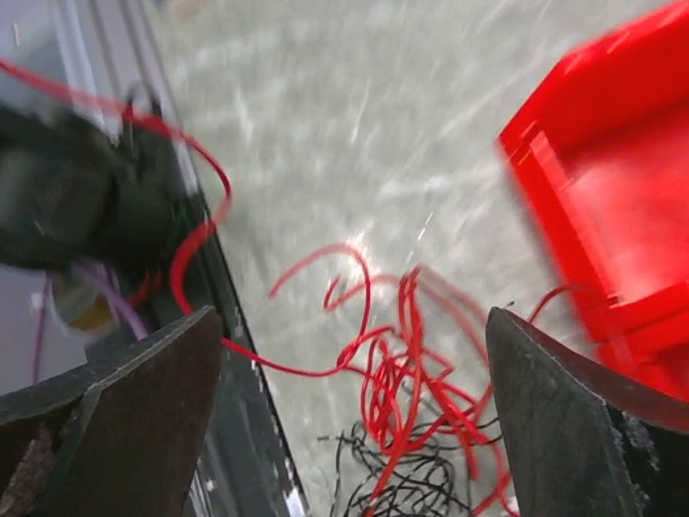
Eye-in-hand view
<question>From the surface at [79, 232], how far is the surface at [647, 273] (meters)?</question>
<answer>0.301 m</answer>
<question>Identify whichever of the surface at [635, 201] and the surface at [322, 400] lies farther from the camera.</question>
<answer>the surface at [322, 400]</answer>
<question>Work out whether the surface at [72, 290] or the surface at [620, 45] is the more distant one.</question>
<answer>the surface at [72, 290]</answer>
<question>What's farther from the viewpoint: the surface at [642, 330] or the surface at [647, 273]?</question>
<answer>the surface at [647, 273]</answer>
